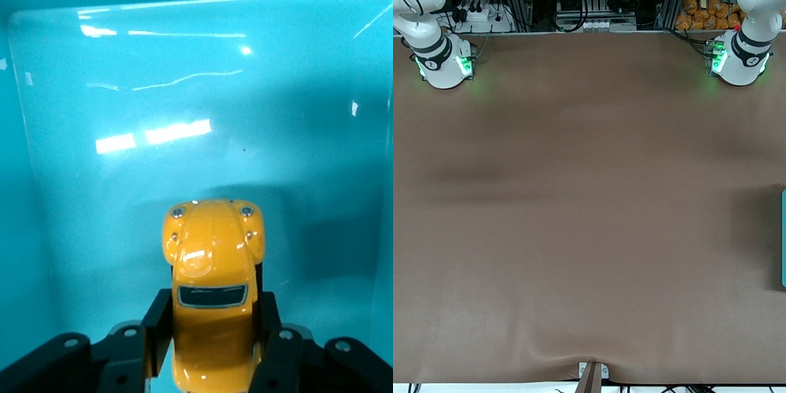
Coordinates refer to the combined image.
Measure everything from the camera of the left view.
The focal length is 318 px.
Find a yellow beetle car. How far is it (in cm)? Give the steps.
Pixel: (211, 282)
Edge pixels: (172, 296), (260, 296)
Size in the image = 260 − 172 = 88 px
Actual size ≈ 3.8 cm
Distance from the camera = focal length × actual size ÷ size in the image = 318 × 3.8 ÷ 88 = 13.7 cm
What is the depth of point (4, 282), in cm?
17.6
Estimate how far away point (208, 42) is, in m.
0.179
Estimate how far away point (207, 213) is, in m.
0.151
